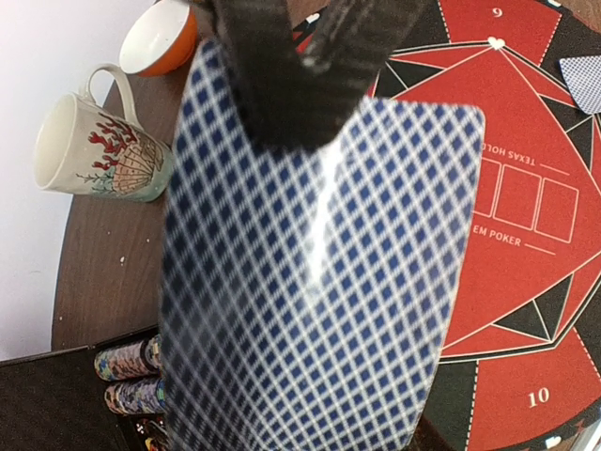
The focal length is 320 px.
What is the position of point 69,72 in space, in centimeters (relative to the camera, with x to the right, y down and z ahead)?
(-36.0, -24.2, 33.5)

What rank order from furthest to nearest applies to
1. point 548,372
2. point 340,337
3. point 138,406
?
point 138,406
point 548,372
point 340,337

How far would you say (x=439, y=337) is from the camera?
54mm

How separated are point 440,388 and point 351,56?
0.825 feet

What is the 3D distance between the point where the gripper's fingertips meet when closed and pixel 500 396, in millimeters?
204

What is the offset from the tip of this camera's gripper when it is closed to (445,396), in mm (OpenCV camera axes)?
(109, 78, 124)

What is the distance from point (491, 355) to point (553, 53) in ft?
0.92

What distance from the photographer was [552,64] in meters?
0.20

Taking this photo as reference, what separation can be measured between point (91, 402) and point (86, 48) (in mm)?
505

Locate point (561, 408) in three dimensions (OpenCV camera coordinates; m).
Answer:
(0.213, 0.147, 0.180)

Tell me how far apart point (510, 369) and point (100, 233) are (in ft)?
1.61

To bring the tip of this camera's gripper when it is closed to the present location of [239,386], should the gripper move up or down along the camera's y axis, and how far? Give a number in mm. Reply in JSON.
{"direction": "up", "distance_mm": 25}

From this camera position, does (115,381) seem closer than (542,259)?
No

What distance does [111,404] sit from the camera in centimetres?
28.4

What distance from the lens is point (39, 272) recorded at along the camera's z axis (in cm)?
38.4

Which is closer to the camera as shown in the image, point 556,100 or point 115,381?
point 556,100

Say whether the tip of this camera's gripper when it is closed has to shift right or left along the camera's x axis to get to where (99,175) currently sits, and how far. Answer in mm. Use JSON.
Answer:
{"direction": "left", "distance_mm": 190}

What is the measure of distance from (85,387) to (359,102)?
445mm

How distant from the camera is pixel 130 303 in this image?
0.34 meters

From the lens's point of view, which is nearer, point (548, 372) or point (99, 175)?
point (548, 372)

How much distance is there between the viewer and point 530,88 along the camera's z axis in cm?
21.1

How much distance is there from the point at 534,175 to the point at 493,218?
53mm

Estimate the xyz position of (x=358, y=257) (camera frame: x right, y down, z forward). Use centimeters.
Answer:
(0.8, 0.4, 5.4)

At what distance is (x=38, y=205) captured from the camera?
1.183 feet

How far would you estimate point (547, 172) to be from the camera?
8.02 inches

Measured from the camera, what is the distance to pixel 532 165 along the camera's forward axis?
0.21 meters

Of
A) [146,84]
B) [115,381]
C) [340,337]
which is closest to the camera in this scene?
[340,337]
